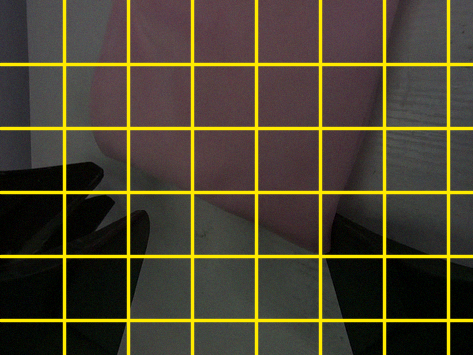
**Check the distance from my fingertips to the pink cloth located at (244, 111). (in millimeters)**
53

